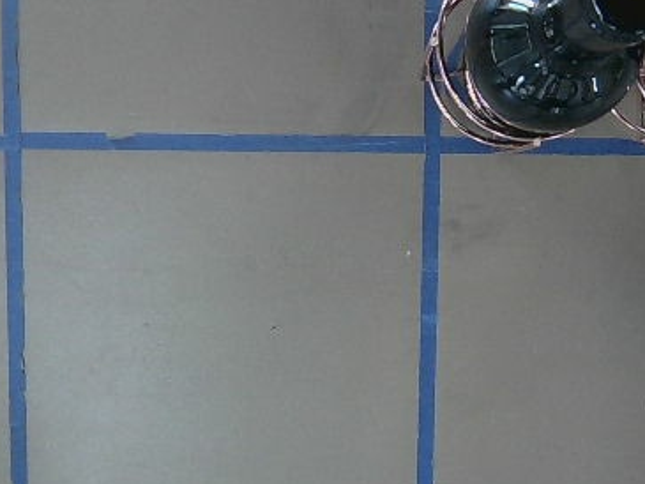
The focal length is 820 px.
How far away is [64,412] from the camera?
506 millimetres

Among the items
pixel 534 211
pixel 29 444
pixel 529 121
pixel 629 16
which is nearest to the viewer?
pixel 629 16

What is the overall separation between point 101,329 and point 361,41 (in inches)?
9.01

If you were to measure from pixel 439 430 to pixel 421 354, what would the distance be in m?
0.05

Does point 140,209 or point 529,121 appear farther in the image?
point 140,209

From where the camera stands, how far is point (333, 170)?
0.48 m

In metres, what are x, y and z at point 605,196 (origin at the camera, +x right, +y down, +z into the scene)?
(0.168, -0.027, 0.471)

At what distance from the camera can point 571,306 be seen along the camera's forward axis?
478mm

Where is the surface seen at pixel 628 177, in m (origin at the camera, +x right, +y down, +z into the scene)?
(0.181, -0.038, 0.470)

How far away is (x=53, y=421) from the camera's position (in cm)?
50.7

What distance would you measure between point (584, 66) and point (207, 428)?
31.9cm

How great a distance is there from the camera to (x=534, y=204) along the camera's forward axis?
18.70 inches

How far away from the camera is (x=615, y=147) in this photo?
1.535 feet

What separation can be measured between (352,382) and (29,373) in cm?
19.2

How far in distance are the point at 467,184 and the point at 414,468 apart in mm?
175

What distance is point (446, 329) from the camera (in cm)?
48.4

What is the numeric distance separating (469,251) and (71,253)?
0.23 meters

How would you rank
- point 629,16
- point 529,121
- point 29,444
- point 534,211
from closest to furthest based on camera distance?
point 629,16 → point 529,121 → point 534,211 → point 29,444

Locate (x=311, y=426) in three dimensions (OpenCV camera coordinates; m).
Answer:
(-0.006, 0.112, 0.495)

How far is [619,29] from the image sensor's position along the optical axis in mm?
222

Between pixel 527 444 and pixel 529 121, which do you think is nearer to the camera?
pixel 529 121

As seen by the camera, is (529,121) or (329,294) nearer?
(529,121)

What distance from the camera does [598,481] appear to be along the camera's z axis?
0.48 meters
